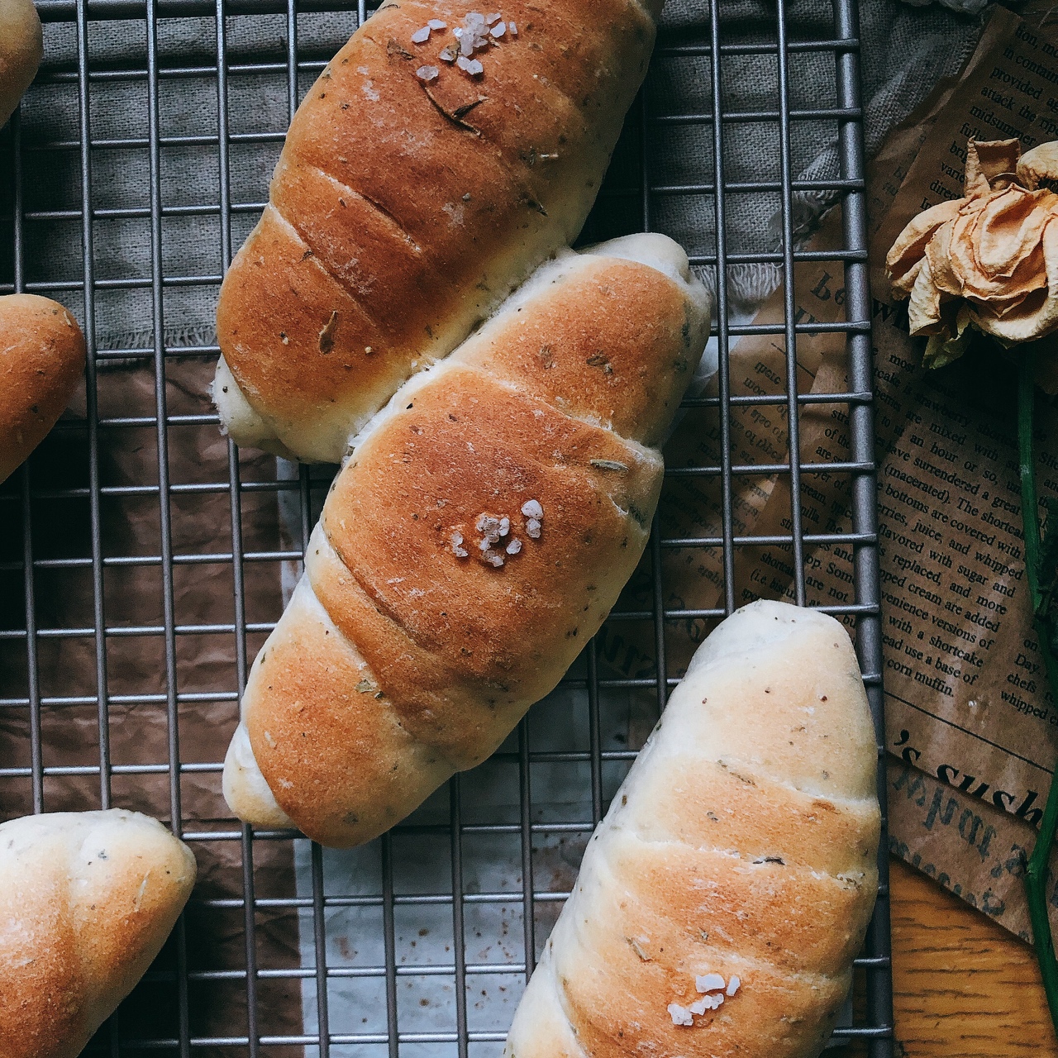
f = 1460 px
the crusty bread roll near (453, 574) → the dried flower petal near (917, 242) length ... 116 mm
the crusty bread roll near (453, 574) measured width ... 55 mm
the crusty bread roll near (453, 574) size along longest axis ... 130 mm
